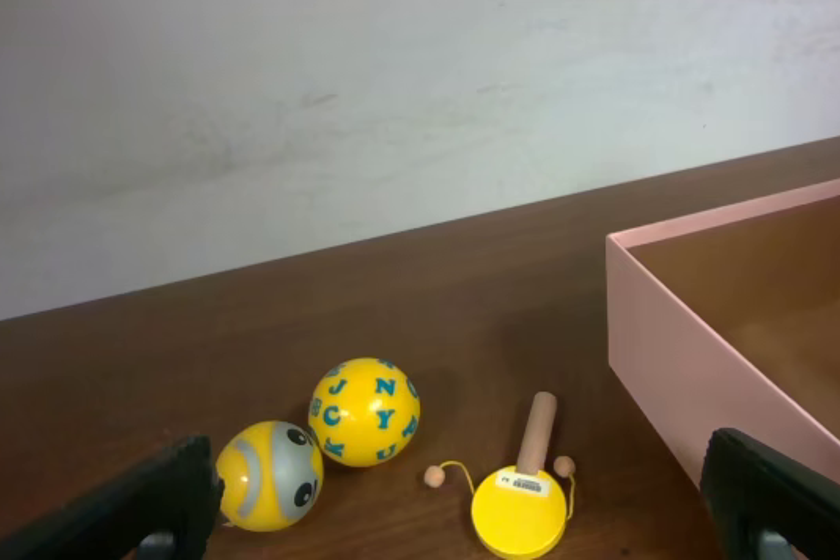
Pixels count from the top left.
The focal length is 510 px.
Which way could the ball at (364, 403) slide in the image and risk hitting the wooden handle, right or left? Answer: right
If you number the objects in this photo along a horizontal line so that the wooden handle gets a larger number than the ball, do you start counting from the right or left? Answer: left
